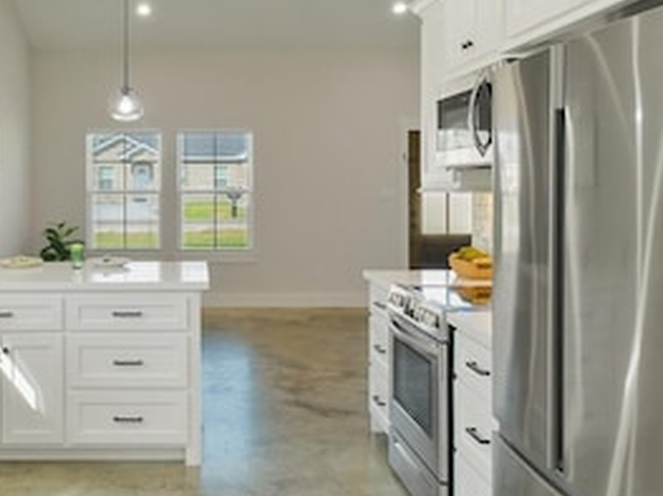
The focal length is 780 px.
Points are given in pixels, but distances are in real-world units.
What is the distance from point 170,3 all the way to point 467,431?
6.20 m

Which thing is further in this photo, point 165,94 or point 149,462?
point 165,94

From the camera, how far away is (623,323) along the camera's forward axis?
1743 millimetres

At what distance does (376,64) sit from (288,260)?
2464 millimetres

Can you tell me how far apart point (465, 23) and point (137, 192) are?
6154mm

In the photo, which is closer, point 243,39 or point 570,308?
point 570,308

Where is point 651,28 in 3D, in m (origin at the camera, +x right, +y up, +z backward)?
(0.59, 0.42, -1.61)

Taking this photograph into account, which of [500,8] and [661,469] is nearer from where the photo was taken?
[661,469]

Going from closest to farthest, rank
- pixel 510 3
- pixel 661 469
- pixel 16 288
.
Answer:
pixel 661 469 → pixel 510 3 → pixel 16 288

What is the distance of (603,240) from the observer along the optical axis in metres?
1.80

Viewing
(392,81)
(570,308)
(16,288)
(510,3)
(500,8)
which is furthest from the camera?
(392,81)

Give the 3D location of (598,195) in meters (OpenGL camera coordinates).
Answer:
(0.55, 0.12, -1.81)

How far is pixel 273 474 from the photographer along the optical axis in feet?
12.6

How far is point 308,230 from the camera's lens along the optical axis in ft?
29.7

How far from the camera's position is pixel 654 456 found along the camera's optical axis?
166 cm

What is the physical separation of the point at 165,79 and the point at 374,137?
8.15ft

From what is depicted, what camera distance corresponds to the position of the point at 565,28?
217 cm

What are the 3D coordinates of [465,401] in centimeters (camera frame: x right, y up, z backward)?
(46, -55, -301)

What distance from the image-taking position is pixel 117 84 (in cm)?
864

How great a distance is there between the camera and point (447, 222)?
30.3 ft

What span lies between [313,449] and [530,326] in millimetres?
2380

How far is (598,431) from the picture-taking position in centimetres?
184

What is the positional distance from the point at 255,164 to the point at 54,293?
5.44m
